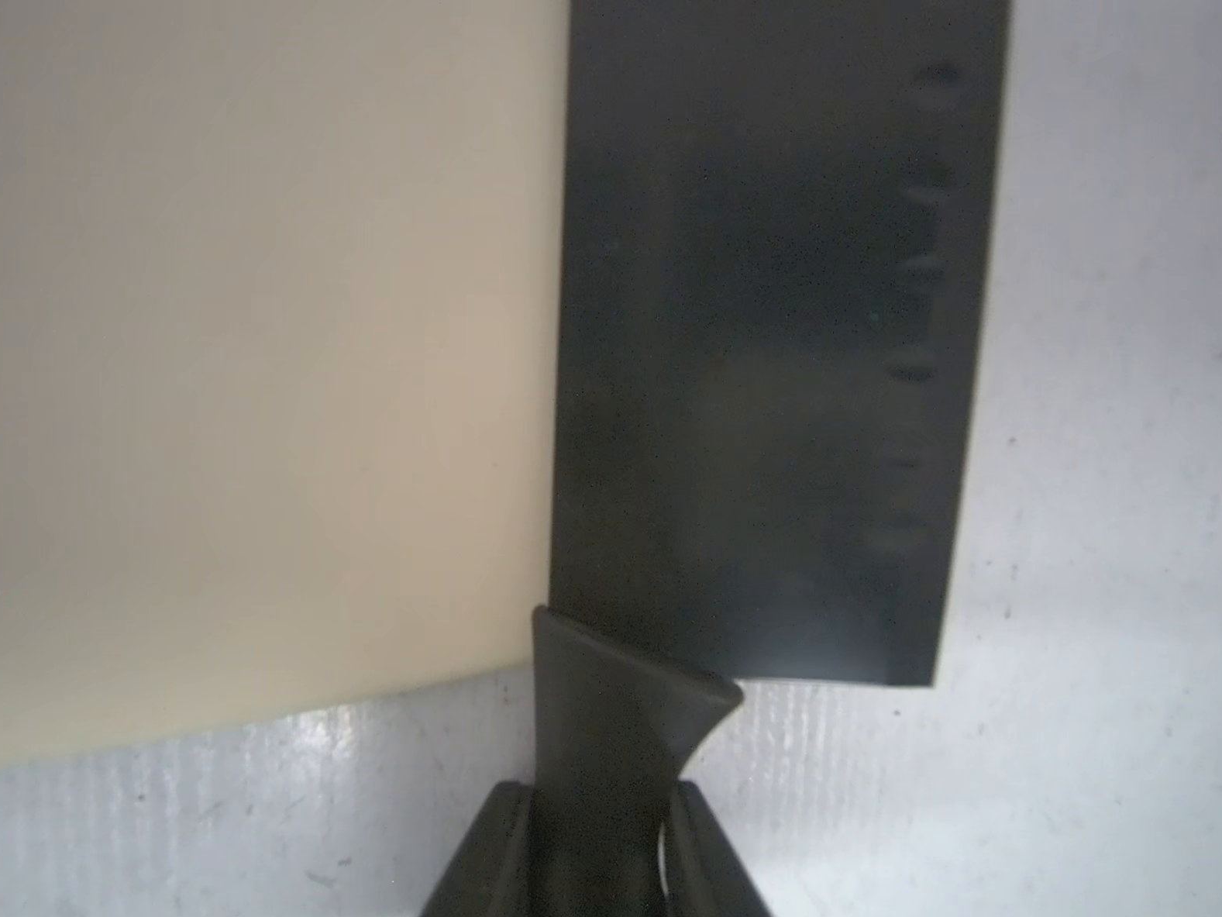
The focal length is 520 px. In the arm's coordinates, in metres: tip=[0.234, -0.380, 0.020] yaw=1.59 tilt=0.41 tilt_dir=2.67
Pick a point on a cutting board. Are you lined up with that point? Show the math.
Cutting board: at (143, 363)
Where the gripper would land: (537, 766)
Gap right in the picture ≈ -0.060 m
Gap up in the picture ≈ 0.067 m
Picture right, in the arm's axes = (cos(yaw), sin(yaw)) = (cos(1.59), sin(1.59)) = (-0.019, 1.000)
Picture up, in the arm's axes = (-sin(yaw), cos(yaw)) = (-1.000, -0.019)
Move = gap right * picture right + gap up * picture up = -0.060 * (-0.019, 1.000) + 0.067 * (-1.000, -0.019) = (-0.066, -0.061) m
New position = tip + move = (0.234, -0.380) + (-0.066, -0.061) = (0.168, -0.441) m
Length of the move = sqrt((-0.066)^2 + (-0.061)^2) = 0.090 m
Lined up (within 0.02 m)? 0.090 >= 0.02, so no
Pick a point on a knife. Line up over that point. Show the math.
Knife: at (769, 338)
Where the gripper would land: (537, 766)
Gap right in the picture ≈ 0.038 m
Gap up in the picture ≈ 0.071 m
Picture right, in the arm's axes = (cos(yaw), sin(yaw)) = (cos(1.59), sin(1.59)) = (-0.019, 1.000)
Picture up, in the arm's axes = (-sin(yaw), cos(yaw)) = (-1.000, -0.019)
Move = gap right * picture right + gap up * picture up = 0.038 * (-0.019, 1.000) + 0.071 * (-1.000, -0.019) = (-0.072, 0.037) m
New position = tip + move = (0.234, -0.380) + (-0.072, 0.037) = (0.162, -0.343) m
Length of the move = sqrt((-0.072)^2 + 0.037^2) = 0.081 m
Lined up to begin with (within 0.02 m)? 0.081 >= 0.02, so no
